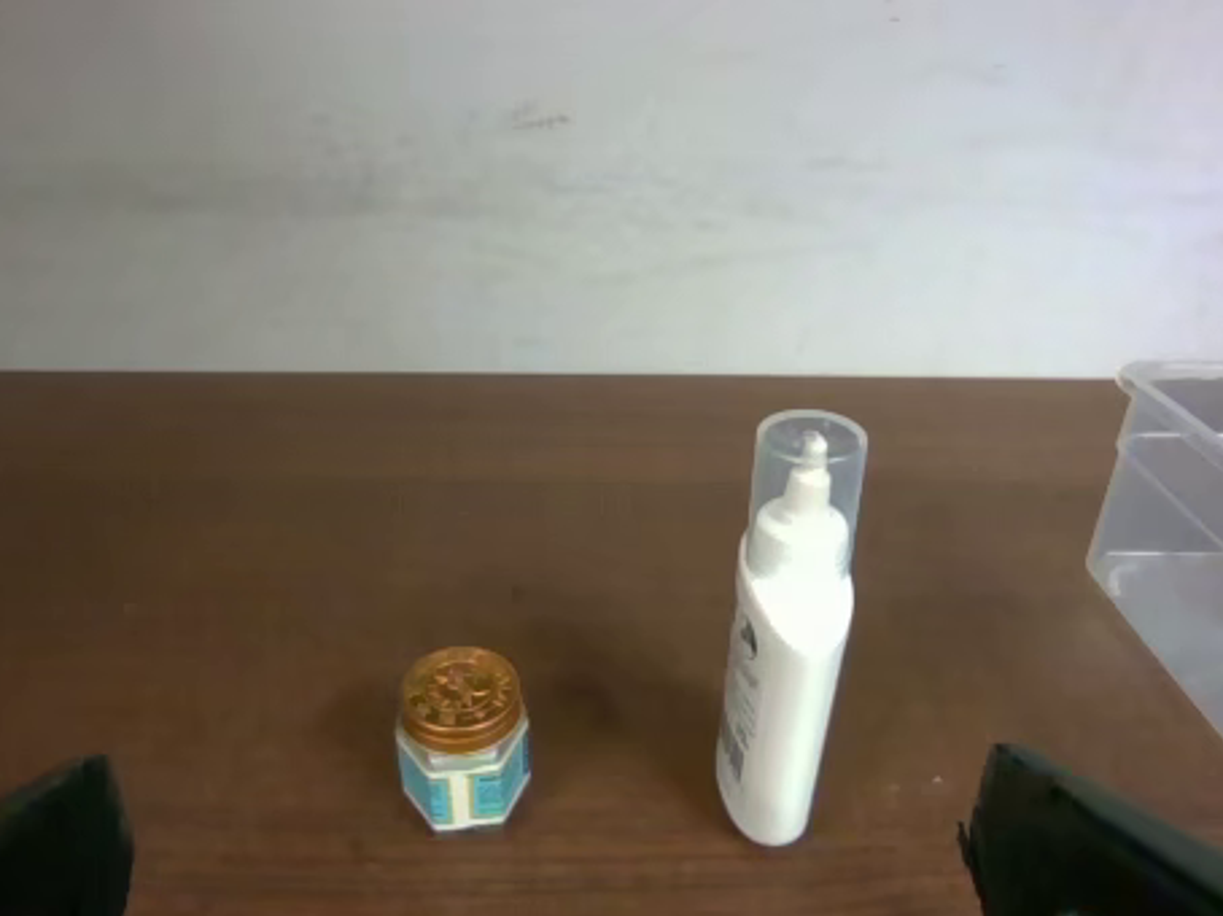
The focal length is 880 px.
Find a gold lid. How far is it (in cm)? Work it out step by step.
Pixel: (461, 704)
Edge pixels: (402, 700), (521, 700)
Size in the image = 521 - 402 = 119 px
Physical size ≈ 3.8 cm
Distance = focal length · physical size / size in the image = 880 · 3.8 / 119 = 28.1 cm
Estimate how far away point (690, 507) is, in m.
0.475
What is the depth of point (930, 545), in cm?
44.1
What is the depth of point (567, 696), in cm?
35.1
